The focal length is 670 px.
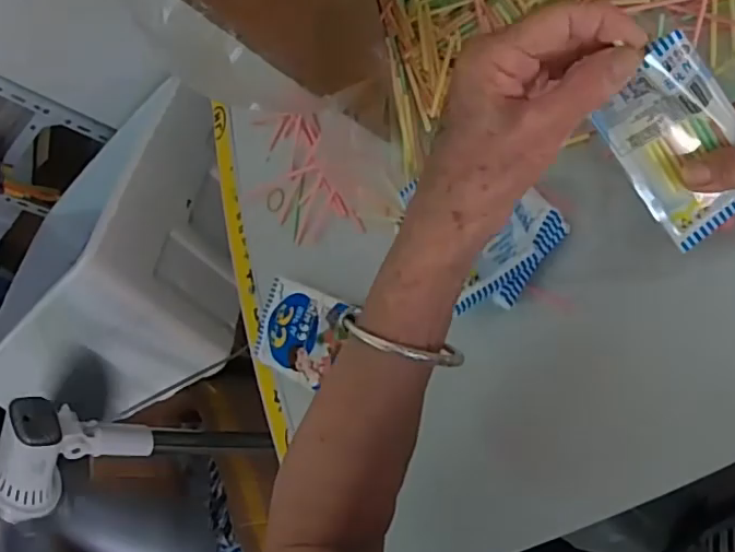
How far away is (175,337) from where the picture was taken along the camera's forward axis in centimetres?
80.9

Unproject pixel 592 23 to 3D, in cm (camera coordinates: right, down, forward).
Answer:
(9.0, -10.7, 25.6)

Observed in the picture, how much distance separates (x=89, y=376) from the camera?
759 millimetres

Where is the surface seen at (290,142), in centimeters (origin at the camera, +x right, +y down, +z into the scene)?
(-7.2, -11.4, 58.4)

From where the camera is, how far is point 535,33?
0.258 m

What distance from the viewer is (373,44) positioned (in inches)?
18.51

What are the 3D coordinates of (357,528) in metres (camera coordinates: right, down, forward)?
(-0.012, 0.133, 0.342)

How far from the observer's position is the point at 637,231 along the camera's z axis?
0.375m

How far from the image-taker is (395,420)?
12.67 inches

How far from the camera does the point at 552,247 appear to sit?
405 millimetres

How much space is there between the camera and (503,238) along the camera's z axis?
420 millimetres

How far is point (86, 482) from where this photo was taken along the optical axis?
3.460ft
